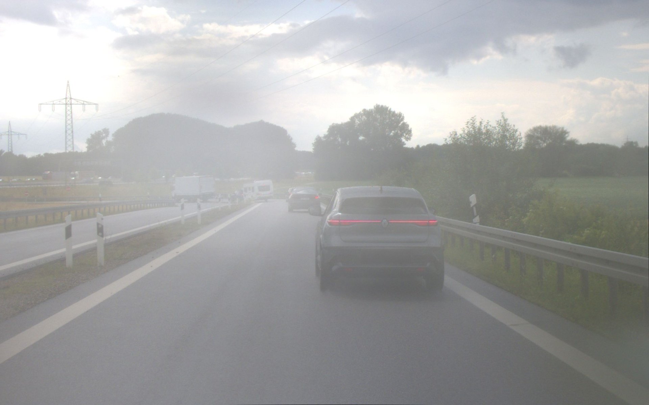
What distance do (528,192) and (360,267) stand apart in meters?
24.0

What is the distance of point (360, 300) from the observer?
15.1 metres

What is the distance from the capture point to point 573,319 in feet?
44.3

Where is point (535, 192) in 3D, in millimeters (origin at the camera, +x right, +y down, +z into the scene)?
(7248, -204, 39373)

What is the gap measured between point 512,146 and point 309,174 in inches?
955

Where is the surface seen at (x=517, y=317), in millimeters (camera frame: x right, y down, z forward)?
(2271, 1379, 13514)

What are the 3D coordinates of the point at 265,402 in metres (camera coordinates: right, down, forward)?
(-0.40, 1.41, 8.07)

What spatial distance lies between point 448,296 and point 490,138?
24.3 metres

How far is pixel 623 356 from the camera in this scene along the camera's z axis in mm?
10484

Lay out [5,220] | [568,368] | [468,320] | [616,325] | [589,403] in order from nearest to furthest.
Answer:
1. [589,403]
2. [568,368]
3. [616,325]
4. [468,320]
5. [5,220]

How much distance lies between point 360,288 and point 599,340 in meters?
4.21

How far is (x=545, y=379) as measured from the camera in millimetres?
9187

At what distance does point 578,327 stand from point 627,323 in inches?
26.8

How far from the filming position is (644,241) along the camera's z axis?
24424 millimetres

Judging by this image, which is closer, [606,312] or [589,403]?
[589,403]

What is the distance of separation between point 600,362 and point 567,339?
3.89 ft

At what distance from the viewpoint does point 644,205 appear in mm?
24890

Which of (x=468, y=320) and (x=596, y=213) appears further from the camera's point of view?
(x=596, y=213)

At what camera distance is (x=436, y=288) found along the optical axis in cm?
1518

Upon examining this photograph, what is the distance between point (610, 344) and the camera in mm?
11271

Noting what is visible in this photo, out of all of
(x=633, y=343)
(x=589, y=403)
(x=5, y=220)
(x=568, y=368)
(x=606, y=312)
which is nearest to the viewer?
(x=589, y=403)

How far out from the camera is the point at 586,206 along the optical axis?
31873 millimetres

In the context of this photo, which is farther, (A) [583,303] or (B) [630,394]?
(A) [583,303]
